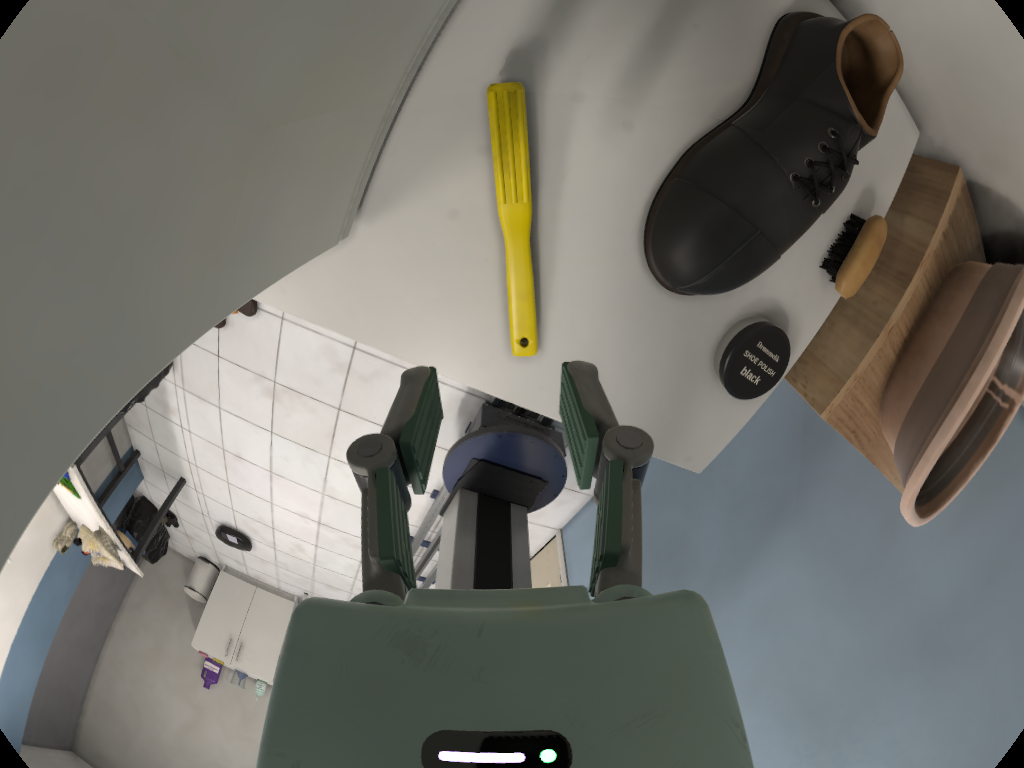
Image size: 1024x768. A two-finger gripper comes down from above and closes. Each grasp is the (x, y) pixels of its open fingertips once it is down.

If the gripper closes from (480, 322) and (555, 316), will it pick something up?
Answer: No

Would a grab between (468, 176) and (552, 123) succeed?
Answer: Yes

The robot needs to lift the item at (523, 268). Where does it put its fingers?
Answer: [[485, 236], [547, 231]]

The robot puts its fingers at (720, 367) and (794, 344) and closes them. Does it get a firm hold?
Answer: No

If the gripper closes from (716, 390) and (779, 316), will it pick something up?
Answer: Yes

